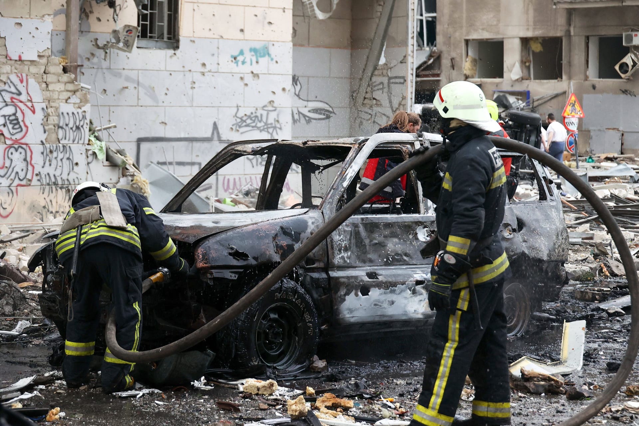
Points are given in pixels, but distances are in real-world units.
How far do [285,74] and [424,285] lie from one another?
8.61m

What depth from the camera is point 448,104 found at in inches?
161

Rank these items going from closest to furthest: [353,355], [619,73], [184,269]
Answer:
[184,269], [353,355], [619,73]

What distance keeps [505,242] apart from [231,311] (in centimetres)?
280

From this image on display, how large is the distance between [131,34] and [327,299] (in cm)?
757

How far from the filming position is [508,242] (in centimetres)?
619

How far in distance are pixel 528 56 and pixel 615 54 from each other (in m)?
3.31

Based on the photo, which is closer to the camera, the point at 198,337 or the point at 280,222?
the point at 198,337

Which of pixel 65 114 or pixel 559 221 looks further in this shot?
pixel 65 114

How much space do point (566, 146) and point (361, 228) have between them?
20.5 metres

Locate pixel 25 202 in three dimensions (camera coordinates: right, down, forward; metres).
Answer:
(-4.16, -0.15, 10.73)

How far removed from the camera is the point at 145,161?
1247 cm

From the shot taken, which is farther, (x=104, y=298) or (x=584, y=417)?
(x=104, y=298)

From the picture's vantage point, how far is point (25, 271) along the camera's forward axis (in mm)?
8430

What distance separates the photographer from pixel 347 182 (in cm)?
546

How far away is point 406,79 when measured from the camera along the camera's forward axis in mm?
16172

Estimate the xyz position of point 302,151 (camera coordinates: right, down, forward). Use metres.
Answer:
(-0.14, -0.50, 6.18)

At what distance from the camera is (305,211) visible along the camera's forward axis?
5422 millimetres

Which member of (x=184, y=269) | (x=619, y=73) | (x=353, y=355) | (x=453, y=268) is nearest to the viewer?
(x=453, y=268)

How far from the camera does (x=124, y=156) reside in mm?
11734

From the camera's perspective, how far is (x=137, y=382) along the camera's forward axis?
199 inches

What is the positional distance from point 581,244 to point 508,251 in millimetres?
5889

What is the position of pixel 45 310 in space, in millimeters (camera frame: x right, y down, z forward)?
(-1969, 698, 5465)
